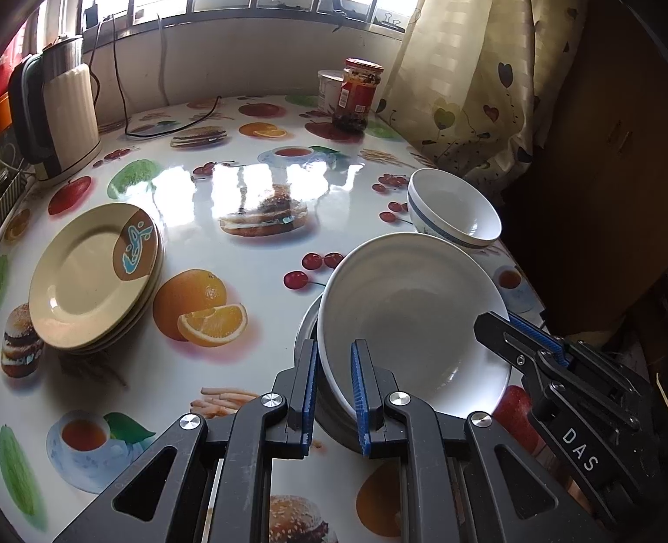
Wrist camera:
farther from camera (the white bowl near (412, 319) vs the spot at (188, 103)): The spot at (188, 103).
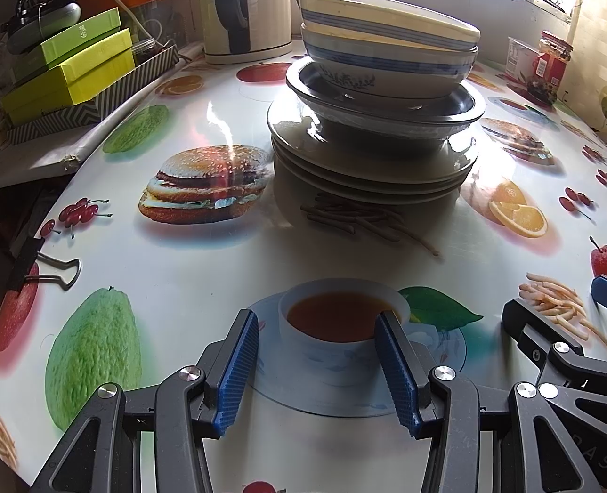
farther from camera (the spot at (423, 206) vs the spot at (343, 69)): The spot at (423, 206).
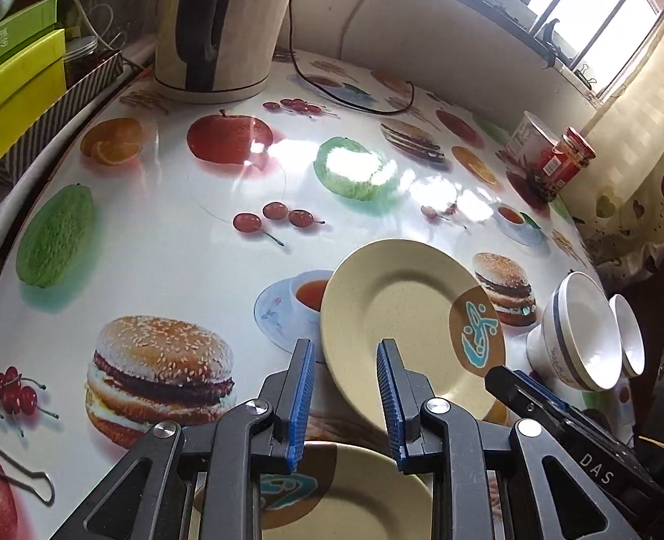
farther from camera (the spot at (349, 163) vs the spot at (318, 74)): The spot at (318, 74).
